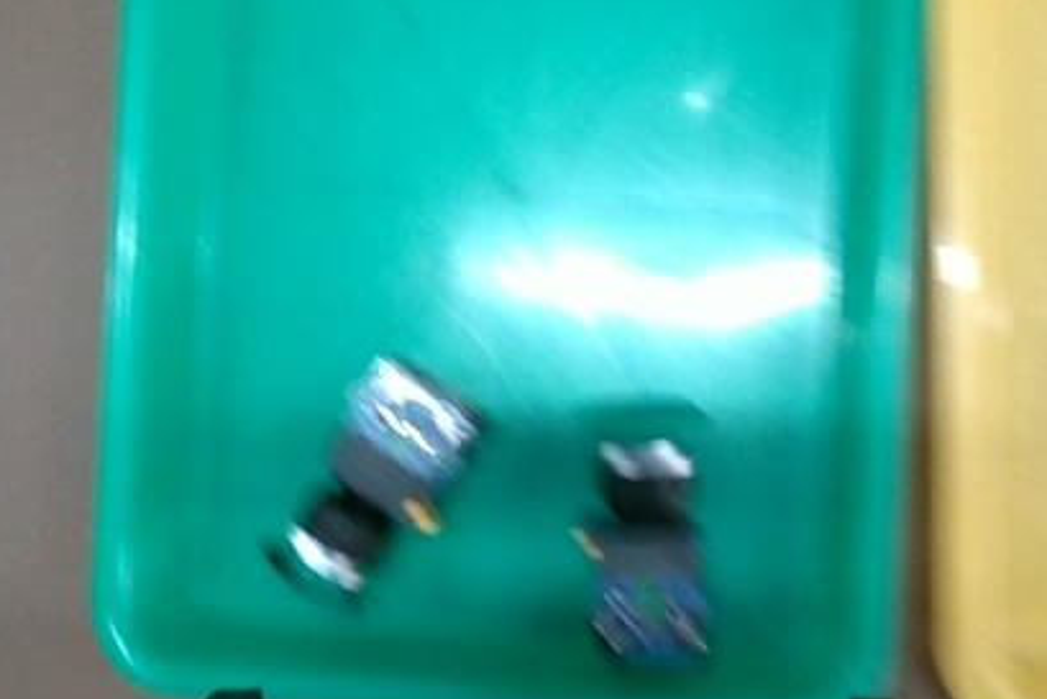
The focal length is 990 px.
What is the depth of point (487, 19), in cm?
33.3
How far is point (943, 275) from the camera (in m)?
0.300
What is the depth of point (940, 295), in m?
0.301
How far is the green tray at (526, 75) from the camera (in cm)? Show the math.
Actual size ≈ 25.0 cm
Edges: (115, 204), (911, 244)
Size in the image = sqrt((911 - 115)^2 + (244 - 204)^2) = 797 px
Depth = focal length * actual size / size in the image = 990 * 25.0 / 797 = 31.1 cm
